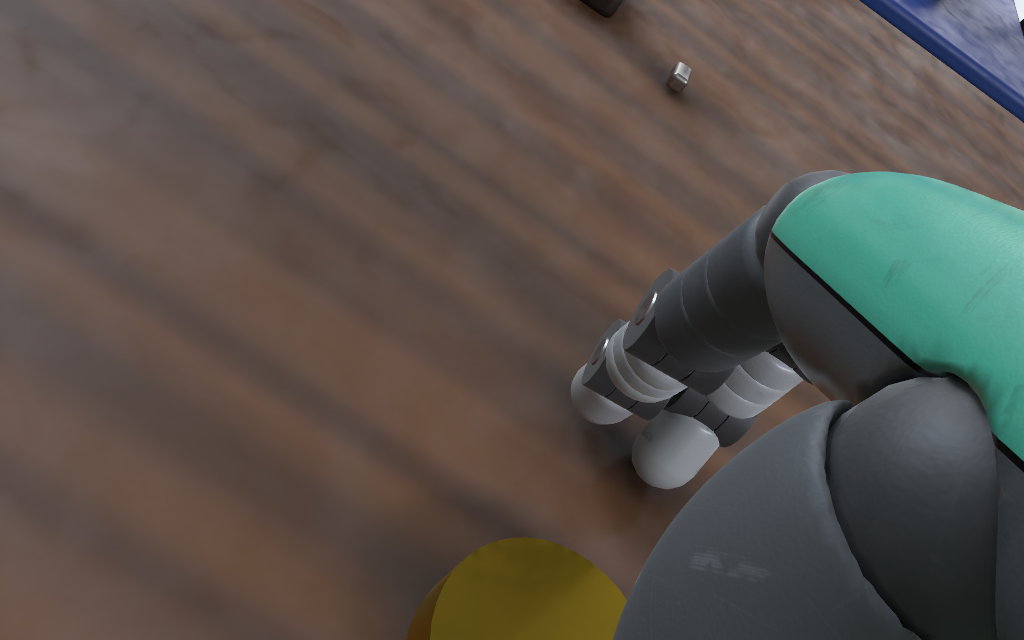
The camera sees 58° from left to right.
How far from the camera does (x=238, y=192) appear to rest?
253 mm

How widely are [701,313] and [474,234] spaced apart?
121 millimetres

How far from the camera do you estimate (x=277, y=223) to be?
254 millimetres

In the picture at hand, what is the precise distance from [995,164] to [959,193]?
19.53 inches

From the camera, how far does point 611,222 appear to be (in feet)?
1.081

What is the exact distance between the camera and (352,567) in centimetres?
20.5

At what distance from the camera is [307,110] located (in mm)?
286

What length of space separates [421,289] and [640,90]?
17.8 cm

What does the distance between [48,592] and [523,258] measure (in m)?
0.167

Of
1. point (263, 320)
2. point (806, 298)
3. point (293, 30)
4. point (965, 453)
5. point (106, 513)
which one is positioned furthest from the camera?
point (293, 30)

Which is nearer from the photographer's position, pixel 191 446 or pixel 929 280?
pixel 929 280

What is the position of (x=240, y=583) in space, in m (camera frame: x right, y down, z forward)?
(-0.056, 0.054, 0.191)

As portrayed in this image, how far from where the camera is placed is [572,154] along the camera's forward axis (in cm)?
34.3

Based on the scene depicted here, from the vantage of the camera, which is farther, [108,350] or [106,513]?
[108,350]

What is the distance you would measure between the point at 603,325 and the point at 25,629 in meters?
0.181

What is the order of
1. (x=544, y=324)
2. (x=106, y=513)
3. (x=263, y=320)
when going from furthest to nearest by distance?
(x=544, y=324)
(x=263, y=320)
(x=106, y=513)

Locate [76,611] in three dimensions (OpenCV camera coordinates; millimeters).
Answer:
(-81, 54, 174)

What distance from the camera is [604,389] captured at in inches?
9.26

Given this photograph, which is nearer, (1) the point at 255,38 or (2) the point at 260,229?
(2) the point at 260,229

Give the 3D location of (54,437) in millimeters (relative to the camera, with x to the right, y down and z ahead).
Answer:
(-93, 24, 190)

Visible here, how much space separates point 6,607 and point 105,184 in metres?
0.108

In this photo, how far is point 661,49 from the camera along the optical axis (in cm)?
42.9

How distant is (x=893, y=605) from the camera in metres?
0.089
